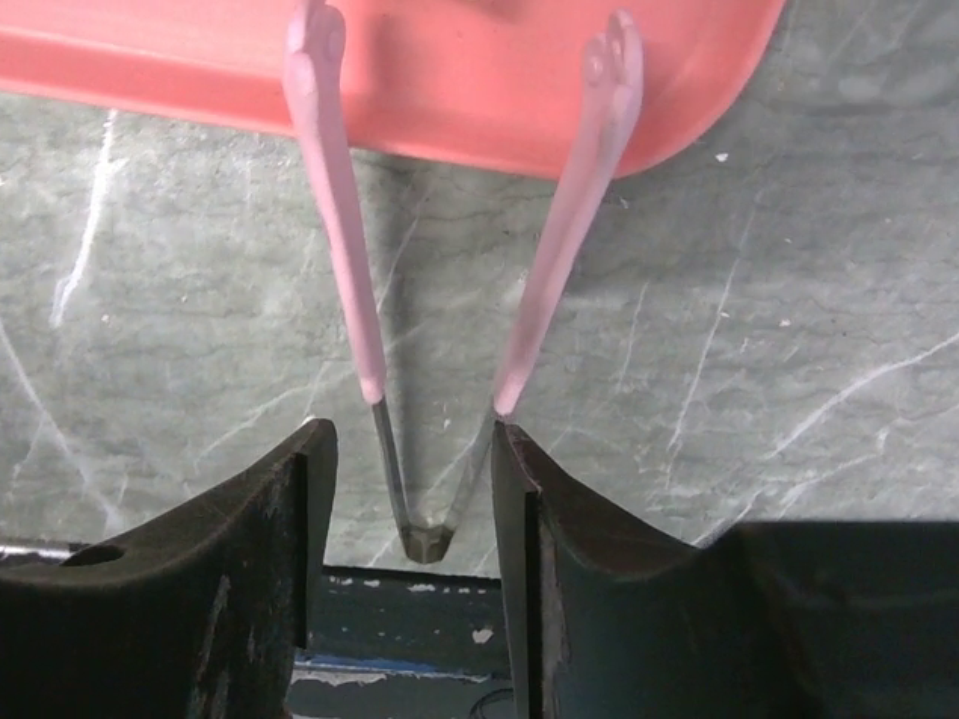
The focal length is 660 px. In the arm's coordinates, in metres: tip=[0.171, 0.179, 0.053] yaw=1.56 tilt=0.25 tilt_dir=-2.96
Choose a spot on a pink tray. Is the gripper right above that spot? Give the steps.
Pink tray: pixel (461, 68)
Going straight down, the gripper lands at: (428, 323)
Gap right in the image ≈ 0.008 m
Gap up in the image ≈ 0.069 m
Image right, in the arm's axes = (cos(yaw), sin(yaw)) = (cos(1.56), sin(1.56)) = (0.011, 1.000)
Image up, in the arm's axes = (-sin(yaw), cos(yaw)) = (-1.000, 0.011)
Move = gap right × image right + gap up × image up = 0.008 × (0.011, 1.000) + 0.069 × (-1.000, 0.011) = (-0.069, 0.009) m
Target = tip + move = (0.171, 0.179) + (-0.069, 0.009) = (0.102, 0.188) m
Distance to move = √((-0.069)² + 0.009²) = 0.070 m
Lined up (within 0.02 m)? 0.070 ≥ 0.02, so no
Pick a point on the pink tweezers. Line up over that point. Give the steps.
Pink tweezers: pixel (317, 30)
Going straight down, the gripper lands at: (428, 323)
Gap right in the image ≈ -0.018 m
Gap up in the image ≈ 0.080 m
Image right, in the arm's axes = (cos(yaw), sin(yaw)) = (cos(1.56), sin(1.56)) = (0.011, 1.000)
Image up, in the arm's axes = (-sin(yaw), cos(yaw)) = (-1.000, 0.011)
Move = gap right × image right + gap up × image up = -0.018 × (0.011, 1.000) + 0.080 × (-1.000, 0.011) = (-0.080, -0.017) m
Target = tip + move = (0.171, 0.179) + (-0.080, -0.017) = (0.091, 0.162) m
Distance to move = √((-0.080)² + (-0.017)²) = 0.082 m
Lined up before the move (within 0.02 m)? 0.082 ≥ 0.02, so no
